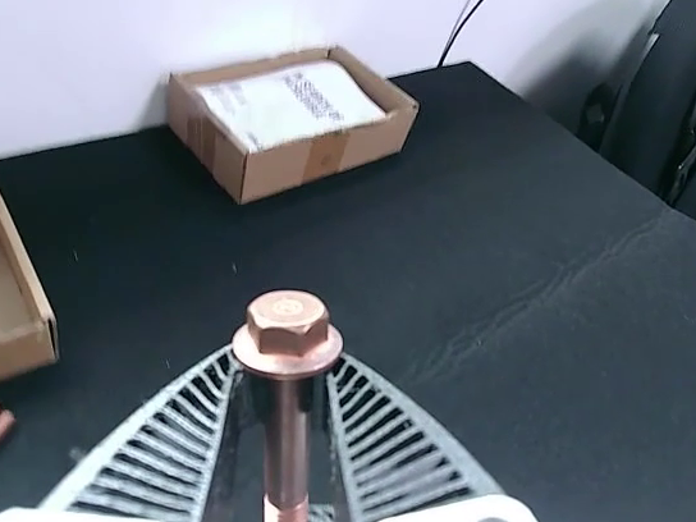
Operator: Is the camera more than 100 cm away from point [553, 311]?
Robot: Nope.
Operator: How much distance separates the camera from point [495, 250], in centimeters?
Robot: Close to 58.4 cm.
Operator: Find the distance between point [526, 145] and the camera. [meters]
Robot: Depth: 0.797 m.
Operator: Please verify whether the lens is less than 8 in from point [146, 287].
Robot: Nope.
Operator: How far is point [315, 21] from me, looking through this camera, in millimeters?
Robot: About 626 mm from the camera.
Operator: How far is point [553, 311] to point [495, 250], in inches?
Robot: Just about 3.6 in.
